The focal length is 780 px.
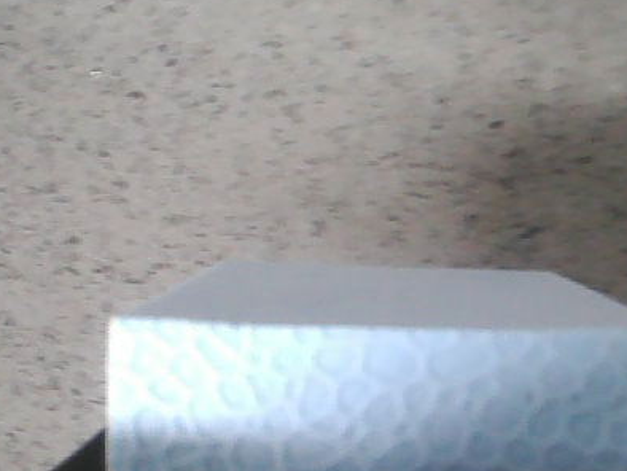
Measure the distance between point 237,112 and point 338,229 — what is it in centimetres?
4.7

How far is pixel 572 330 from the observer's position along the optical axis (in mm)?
85

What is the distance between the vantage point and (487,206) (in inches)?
8.76

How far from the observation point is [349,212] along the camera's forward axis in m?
0.23

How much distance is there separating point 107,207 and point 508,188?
0.406 ft

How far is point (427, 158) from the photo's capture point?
22.7 centimetres

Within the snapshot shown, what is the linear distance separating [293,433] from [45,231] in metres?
0.19

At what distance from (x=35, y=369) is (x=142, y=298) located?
4.2 centimetres

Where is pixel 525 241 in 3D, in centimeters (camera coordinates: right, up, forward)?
(6.1, -0.2, 22.0)

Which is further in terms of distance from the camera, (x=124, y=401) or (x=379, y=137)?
(x=379, y=137)

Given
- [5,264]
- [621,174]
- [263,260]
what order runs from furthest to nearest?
[5,264]
[263,260]
[621,174]

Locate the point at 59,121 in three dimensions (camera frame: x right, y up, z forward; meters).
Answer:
(-0.079, 0.036, 0.255)

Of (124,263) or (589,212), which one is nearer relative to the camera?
(589,212)

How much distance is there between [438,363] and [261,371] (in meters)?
0.02

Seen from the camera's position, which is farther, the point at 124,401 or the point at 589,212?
the point at 589,212

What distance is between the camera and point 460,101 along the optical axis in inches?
8.82

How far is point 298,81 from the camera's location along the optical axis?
0.774 feet

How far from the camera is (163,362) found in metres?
0.09

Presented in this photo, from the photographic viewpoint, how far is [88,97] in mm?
253

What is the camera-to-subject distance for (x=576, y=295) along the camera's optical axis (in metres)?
0.12

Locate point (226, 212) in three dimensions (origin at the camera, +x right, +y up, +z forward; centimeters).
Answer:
(-2.6, 0.7, 24.2)

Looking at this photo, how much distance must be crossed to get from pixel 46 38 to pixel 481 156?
0.465 ft

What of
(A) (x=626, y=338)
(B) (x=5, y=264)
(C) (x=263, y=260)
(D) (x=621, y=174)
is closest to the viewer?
(A) (x=626, y=338)
